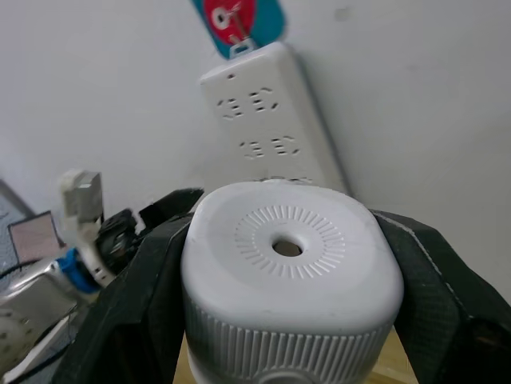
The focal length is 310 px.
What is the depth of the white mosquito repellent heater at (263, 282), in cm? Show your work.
True span ≈ 5.0 cm
Endpoints: (183, 282), (402, 282)
Span in the image = 402 - 183 = 219 px
Depth = focal length * true span / span in the image = 310 * 5.0 / 219 = 7.1 cm
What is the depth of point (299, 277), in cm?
7.2
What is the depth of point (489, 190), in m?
0.216
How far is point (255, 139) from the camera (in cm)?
27.1
